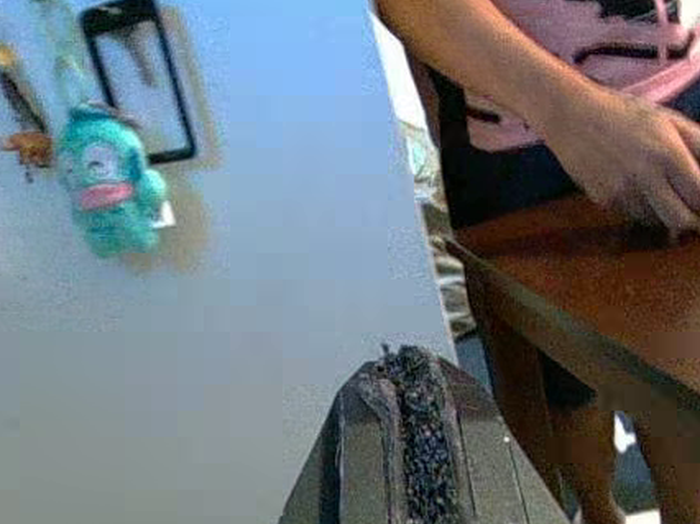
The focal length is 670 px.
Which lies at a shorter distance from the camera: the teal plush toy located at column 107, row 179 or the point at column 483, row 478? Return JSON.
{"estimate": "point at column 483, row 478"}
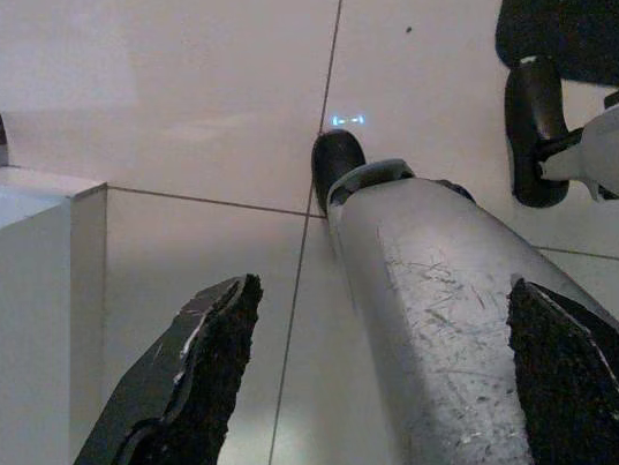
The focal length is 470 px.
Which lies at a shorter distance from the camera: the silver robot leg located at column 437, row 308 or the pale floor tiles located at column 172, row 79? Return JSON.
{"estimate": "silver robot leg"}
